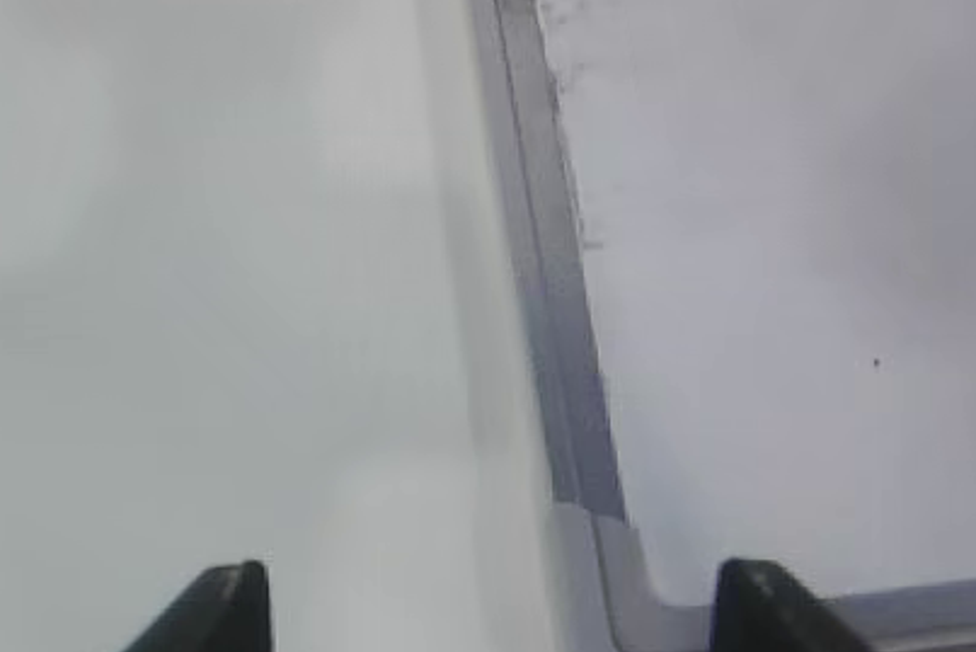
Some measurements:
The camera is 29.2 centimetres above the table.
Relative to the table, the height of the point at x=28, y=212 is 0.0 centimetres.
